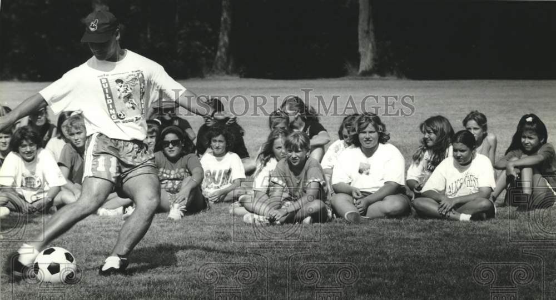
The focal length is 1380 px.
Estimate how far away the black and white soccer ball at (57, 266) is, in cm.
880.5
